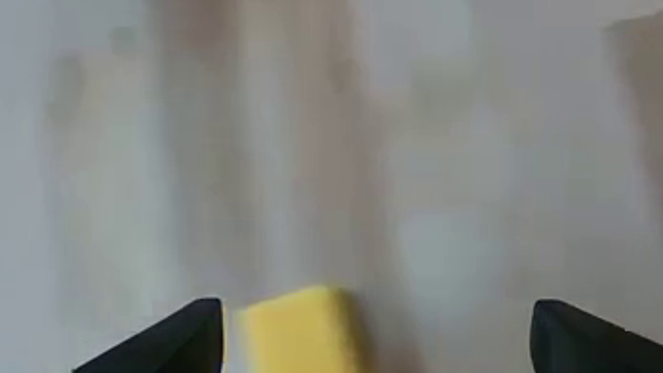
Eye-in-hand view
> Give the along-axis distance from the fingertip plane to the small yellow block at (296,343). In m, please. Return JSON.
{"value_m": 0.065}
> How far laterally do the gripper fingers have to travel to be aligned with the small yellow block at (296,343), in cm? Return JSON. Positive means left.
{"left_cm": 1.9}
